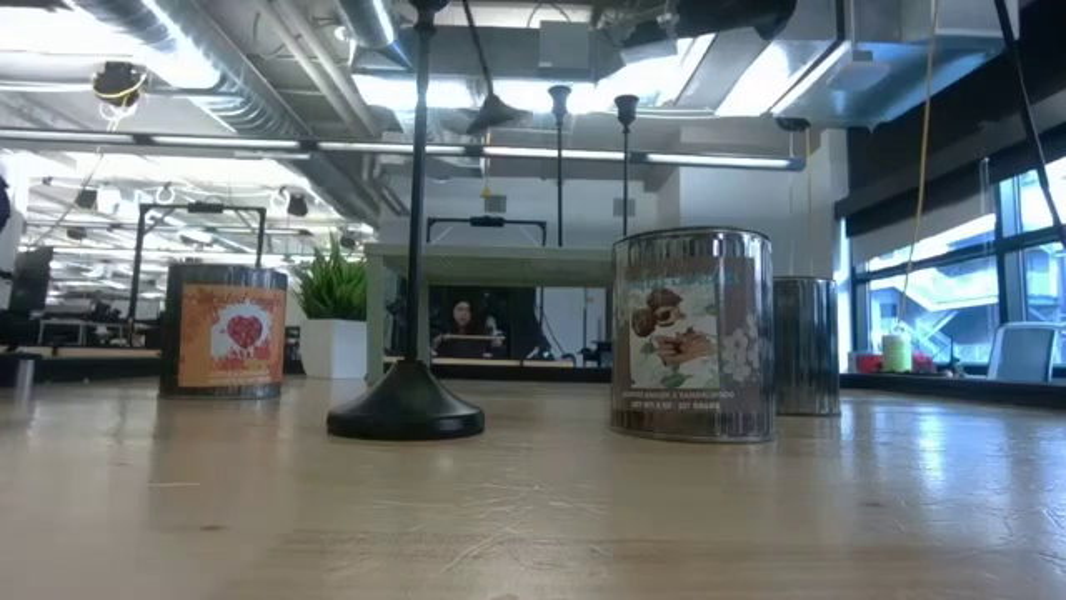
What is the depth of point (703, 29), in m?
0.41
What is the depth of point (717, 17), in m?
0.41
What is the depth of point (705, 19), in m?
0.41
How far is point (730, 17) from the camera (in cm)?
40.7
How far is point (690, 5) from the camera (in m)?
0.37
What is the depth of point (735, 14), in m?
0.41
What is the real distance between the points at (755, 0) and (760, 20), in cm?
1.7
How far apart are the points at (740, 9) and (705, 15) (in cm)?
2.6
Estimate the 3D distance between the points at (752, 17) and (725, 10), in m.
0.02
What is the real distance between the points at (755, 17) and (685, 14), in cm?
7.2
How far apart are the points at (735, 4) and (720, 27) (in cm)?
1.8
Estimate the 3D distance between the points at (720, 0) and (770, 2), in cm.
6.4
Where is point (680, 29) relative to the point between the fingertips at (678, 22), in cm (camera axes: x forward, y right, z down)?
1.5, 0.5, -0.3
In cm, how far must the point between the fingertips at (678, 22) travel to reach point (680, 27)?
1.6
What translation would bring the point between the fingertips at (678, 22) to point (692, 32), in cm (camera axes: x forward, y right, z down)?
1.3, 1.4, 0.1
